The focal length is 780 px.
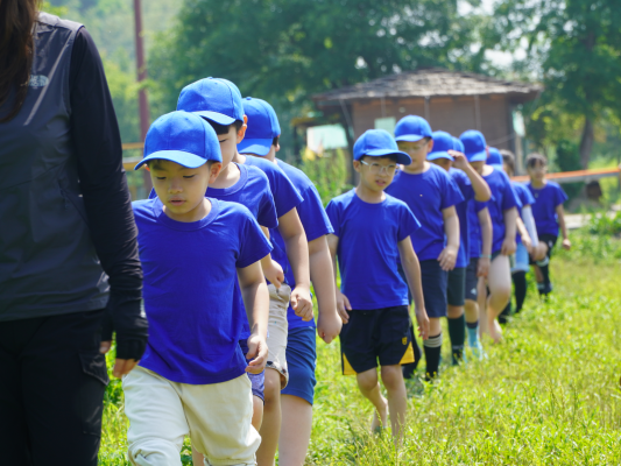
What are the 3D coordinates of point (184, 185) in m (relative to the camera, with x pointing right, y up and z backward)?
(-0.46, 0.17, -2.82)

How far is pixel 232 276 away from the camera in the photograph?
2.90 metres

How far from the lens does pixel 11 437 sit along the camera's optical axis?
219 cm

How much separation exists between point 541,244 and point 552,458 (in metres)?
6.31

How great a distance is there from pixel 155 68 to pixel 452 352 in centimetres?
4389

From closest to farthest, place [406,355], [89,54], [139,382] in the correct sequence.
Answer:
1. [89,54]
2. [139,382]
3. [406,355]

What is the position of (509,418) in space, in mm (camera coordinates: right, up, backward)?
(1119, -1044, -4390)

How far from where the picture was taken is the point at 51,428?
2.14 m

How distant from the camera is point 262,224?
11.3ft

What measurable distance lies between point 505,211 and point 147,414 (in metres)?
5.93

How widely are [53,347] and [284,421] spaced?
194 cm

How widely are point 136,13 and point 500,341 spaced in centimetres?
3227

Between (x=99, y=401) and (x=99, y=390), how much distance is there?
1.2 inches

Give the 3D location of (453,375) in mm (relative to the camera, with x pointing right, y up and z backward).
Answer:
(1133, -1129, -6175)

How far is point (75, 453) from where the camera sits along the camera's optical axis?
7.10ft

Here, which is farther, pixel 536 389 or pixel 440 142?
pixel 440 142

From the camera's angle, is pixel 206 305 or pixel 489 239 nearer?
pixel 206 305

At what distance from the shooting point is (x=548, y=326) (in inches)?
294

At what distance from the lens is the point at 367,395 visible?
474cm

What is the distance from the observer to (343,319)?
178 inches

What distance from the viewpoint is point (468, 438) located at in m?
4.14

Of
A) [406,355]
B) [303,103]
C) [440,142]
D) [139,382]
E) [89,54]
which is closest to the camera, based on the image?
[89,54]

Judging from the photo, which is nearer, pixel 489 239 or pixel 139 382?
pixel 139 382
